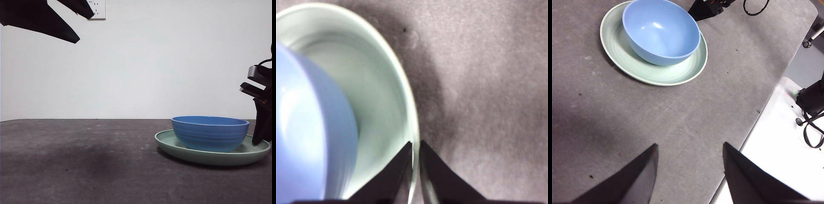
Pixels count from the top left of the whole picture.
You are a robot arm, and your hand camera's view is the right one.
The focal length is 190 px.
Prompt: In which lateral direction, left or right, does the green plate at <658, 74> sit relative to the gripper?
Response: left

Prompt: Measure the sideways offset of the blue bowl at <660, 30> from the jaws. No need to be exact.
Response: 6 cm left

Prompt: The green plate at <658, 74> — how far ahead of the fingertips along the approach axis? No need to be exact.
Response: 25 cm

